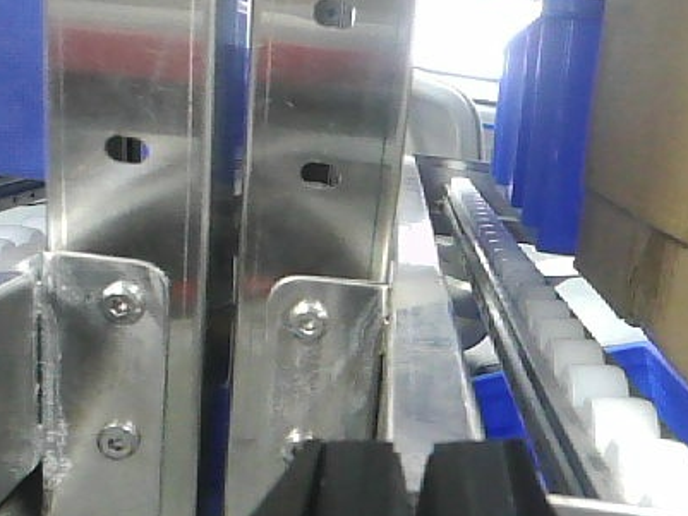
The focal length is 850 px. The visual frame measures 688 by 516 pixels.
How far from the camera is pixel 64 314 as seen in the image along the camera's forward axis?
274mm

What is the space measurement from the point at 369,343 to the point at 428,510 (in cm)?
18.9

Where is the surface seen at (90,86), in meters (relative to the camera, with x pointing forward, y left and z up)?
(0.251, 0.073, 0.050)

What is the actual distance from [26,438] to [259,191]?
4.42 inches

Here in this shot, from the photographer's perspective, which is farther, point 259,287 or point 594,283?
point 594,283

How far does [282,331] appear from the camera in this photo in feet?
0.910

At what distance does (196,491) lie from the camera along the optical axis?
297mm

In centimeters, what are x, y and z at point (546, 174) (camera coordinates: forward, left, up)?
(61.2, -14.8, 6.2)

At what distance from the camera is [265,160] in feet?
0.840

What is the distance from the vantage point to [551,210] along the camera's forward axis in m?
0.617

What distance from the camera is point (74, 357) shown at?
0.914 feet

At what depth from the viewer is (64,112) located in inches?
9.93

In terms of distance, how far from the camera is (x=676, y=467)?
302 millimetres

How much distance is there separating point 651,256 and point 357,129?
0.650ft

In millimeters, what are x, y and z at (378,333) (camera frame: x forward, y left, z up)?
(280, -11, -25)

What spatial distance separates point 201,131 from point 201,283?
1.93 inches

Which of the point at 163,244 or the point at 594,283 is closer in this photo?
the point at 163,244

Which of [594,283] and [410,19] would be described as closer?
[410,19]

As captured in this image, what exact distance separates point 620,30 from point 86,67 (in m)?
0.333

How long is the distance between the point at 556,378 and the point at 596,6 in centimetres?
28.0

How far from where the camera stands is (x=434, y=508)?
90mm
